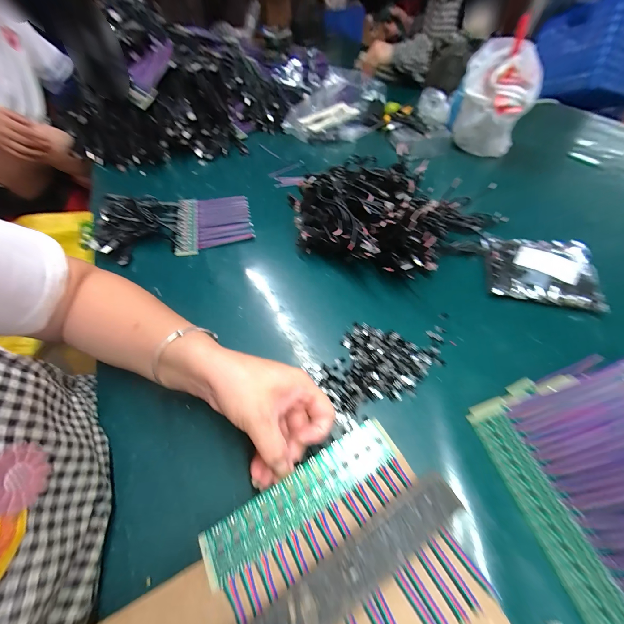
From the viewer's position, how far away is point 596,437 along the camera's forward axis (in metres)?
0.217

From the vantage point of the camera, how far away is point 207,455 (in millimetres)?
261

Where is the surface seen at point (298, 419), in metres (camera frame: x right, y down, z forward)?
(-0.012, 0.098, 0.242)

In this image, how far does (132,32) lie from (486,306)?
2.796 ft

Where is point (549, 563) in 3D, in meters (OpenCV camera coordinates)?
(0.189, 0.200, 0.211)

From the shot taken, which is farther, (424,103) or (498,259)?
(424,103)

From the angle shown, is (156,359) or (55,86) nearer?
(156,359)

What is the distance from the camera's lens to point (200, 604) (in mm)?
177

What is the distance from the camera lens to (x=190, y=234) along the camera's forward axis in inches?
18.30

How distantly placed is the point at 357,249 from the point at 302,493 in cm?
30.7

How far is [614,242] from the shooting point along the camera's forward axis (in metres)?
0.456

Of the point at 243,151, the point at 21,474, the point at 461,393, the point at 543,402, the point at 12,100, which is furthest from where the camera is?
the point at 12,100

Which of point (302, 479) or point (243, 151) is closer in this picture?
point (302, 479)

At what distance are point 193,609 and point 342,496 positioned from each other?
0.120m

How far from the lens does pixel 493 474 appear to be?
9.70 inches

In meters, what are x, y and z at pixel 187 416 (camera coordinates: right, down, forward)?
(-0.132, 0.112, 0.283)

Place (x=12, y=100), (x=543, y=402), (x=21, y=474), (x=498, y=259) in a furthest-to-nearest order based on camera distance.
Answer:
(x=12, y=100)
(x=498, y=259)
(x=543, y=402)
(x=21, y=474)

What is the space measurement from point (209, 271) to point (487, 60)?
65.5 cm

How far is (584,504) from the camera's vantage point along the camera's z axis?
0.209 metres

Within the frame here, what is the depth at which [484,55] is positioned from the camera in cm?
52.1

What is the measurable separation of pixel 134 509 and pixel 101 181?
75.0cm

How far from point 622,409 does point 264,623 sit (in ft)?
1.005

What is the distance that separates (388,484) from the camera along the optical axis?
21.3 cm
